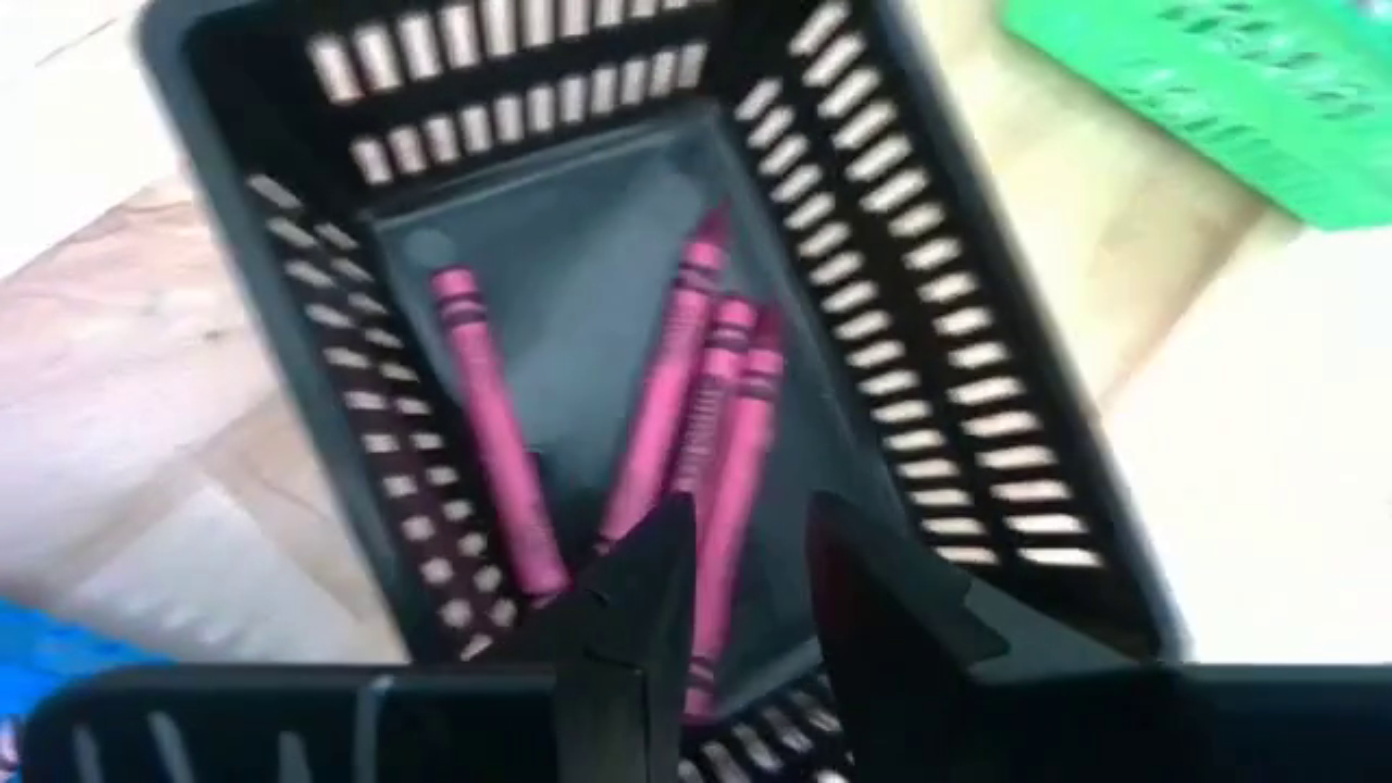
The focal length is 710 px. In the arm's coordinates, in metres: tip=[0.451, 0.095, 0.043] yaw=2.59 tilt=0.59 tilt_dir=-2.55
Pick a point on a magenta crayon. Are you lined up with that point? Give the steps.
Magenta crayon: at (525, 520)
Spot straight below the gripper: (685, 517)
Offset right in the picture: about -0.035 m
Offset up in the picture: about 0.000 m
Picture right, in the arm's axes = (cos(yaw), sin(yaw)) = (cos(2.59), sin(2.59)) = (-0.852, 0.524)
Picture up, in the arm's axes = (-sin(yaw), cos(yaw)) = (-0.524, -0.852)
Move = offset right * picture right + offset up * picture up = -0.035 * (-0.852, 0.524) + 0.000 * (-0.524, -0.852) = (0.030, -0.018) m
New position = tip + move = (0.451, 0.095) + (0.030, -0.018) = (0.481, 0.077) m
Distance to move = sqrt(0.030^2 + (-0.018)^2) = 0.035 m
Lined up (within 0.02 m)? 0.035 >= 0.02, so no
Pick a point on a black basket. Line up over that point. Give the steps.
Black basket: at (423, 133)
Spot straight below the gripper: (685, 517)
Offset right in the picture: about -0.057 m
Offset up in the picture: about 0.072 m
Picture right, in the arm's axes = (cos(yaw), sin(yaw)) = (cos(2.59), sin(2.59)) = (-0.852, 0.524)
Picture up, in the arm's axes = (-sin(yaw), cos(yaw)) = (-0.524, -0.852)
Move = offset right * picture right + offset up * picture up = -0.057 * (-0.852, 0.524) + 0.072 * (-0.524, -0.852) = (0.011, -0.091) m
New position = tip + move = (0.451, 0.095) + (0.011, -0.091) = (0.462, 0.004) m
Distance to move = sqrt(0.011^2 + (-0.091)^2) = 0.092 m
Already lined up (within 0.02 m)? 0.092 >= 0.02, so no
